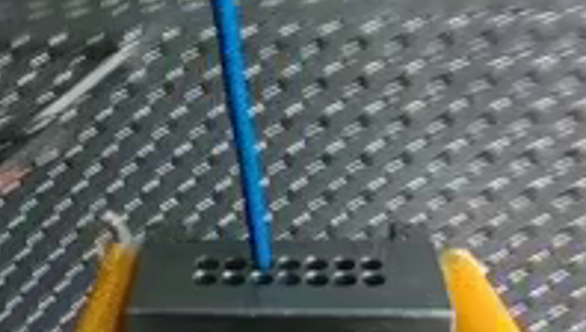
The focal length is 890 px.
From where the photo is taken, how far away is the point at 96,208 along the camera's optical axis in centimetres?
48.2

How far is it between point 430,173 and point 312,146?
6.0cm

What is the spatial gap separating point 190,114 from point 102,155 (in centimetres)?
5.6

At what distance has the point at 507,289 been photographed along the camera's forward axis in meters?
0.463

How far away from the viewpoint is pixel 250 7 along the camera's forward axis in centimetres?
42.6

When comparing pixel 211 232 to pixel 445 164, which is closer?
pixel 445 164

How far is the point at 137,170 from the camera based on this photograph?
470 millimetres

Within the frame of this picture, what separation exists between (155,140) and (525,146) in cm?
18.6

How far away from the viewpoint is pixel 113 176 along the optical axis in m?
0.473

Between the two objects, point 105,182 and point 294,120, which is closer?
point 294,120

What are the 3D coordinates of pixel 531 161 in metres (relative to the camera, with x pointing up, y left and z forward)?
(0.002, -0.116, 0.436)

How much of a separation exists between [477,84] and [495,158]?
0.039m

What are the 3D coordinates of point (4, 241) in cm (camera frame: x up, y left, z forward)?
(-4.2, 16.2, 49.9)

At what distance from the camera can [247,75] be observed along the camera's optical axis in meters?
0.440

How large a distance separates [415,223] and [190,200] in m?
0.118

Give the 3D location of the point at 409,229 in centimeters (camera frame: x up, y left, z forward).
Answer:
(-3.3, -6.0, 46.0)

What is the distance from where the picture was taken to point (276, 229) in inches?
18.55

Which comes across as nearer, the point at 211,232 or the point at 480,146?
the point at 480,146

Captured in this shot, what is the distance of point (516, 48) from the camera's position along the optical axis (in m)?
0.415

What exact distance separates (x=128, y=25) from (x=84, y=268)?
14.5 cm

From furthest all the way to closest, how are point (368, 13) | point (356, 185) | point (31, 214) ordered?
1. point (31, 214)
2. point (356, 185)
3. point (368, 13)

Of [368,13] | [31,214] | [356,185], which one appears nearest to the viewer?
[368,13]

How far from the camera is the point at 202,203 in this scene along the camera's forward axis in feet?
1.543
